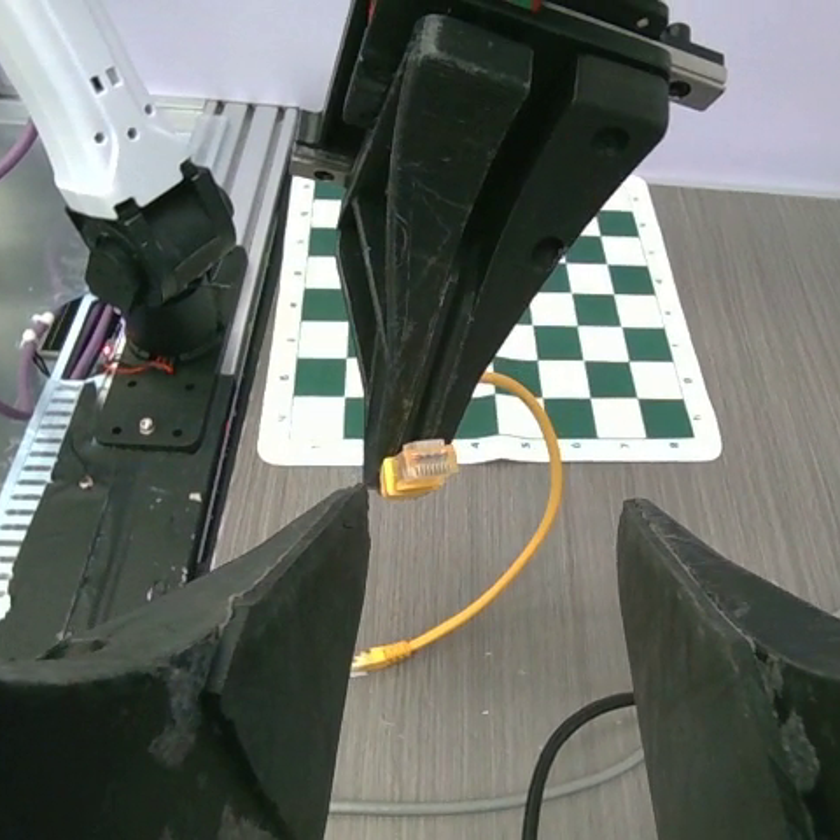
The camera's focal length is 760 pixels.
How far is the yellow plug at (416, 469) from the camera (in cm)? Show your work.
True size ≈ 2.1 cm
Endpoints: (380, 473), (457, 465)
Size in the image = √((457 - 380)² + (473 - 465)²) = 77 px
Depth = focal length × true size / size in the image = 760 × 2.1 / 77 = 20.7 cm
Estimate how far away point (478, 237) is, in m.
0.177
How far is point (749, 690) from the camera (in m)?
0.068
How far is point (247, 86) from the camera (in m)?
0.740
